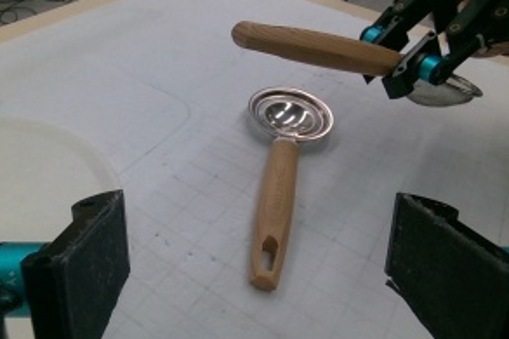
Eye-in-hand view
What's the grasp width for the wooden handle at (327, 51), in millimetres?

roughly 16 millimetres

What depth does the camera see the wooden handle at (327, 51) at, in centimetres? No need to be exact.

That's 21 centimetres.

